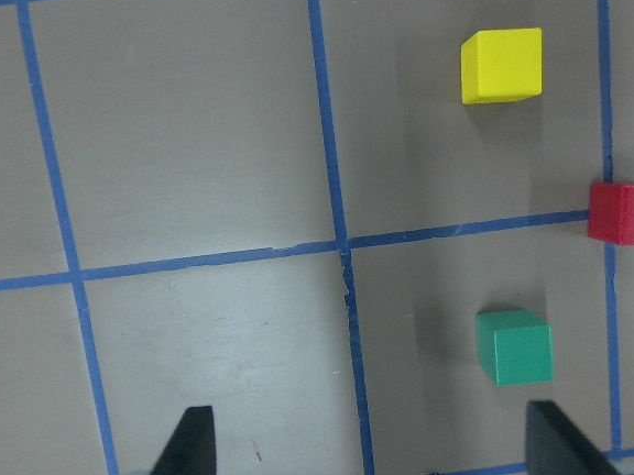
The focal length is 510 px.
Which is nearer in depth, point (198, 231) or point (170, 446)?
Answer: Point (198, 231) and point (170, 446) differ in depth, and the closer of them is point (170, 446).
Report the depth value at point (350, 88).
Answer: From where the picture was taken, point (350, 88) is about 43.8 centimeters away.
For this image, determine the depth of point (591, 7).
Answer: The camera is separated from point (591, 7) by 42.8 centimeters.
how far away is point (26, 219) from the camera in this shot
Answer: Measured from the camera, point (26, 219) is 45.4 centimeters away.
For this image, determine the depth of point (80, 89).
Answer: The estimated depth of point (80, 89) from the camera is 43.7 centimeters.
